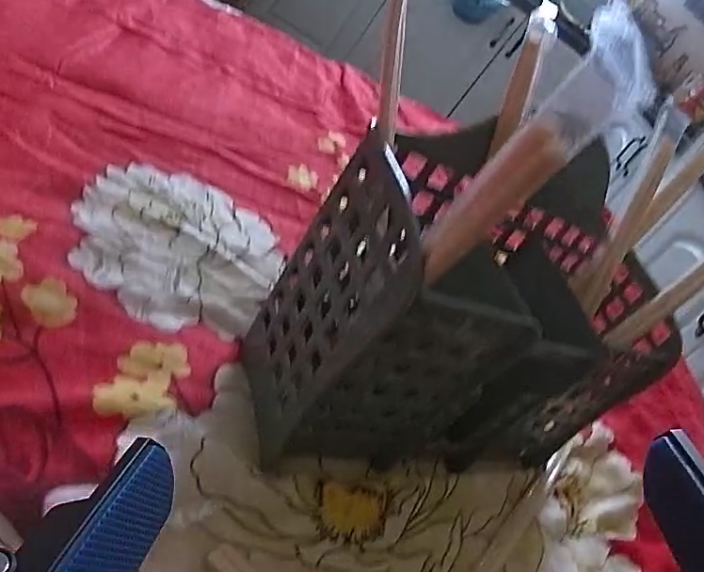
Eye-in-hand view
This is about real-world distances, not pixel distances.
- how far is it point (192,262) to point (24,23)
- Approximately 0.233 m
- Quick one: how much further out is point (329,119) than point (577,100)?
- Approximately 0.359 m
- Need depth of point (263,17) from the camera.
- Approximately 1.871 m
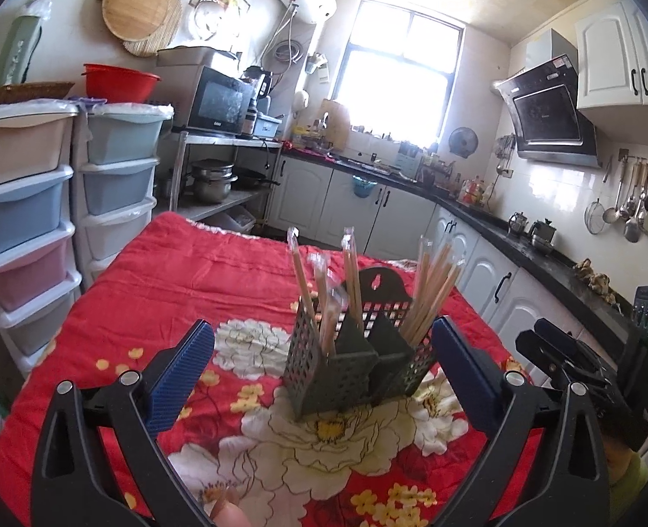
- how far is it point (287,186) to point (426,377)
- Approximately 1.856 m
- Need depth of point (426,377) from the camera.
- Approximately 0.357 m
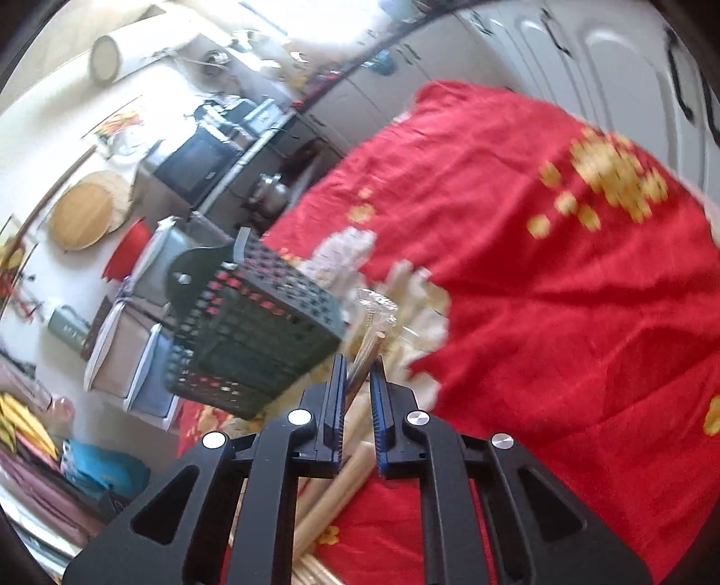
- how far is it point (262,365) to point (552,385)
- Approximately 0.236 m
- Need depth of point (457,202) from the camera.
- Approximately 0.230 m
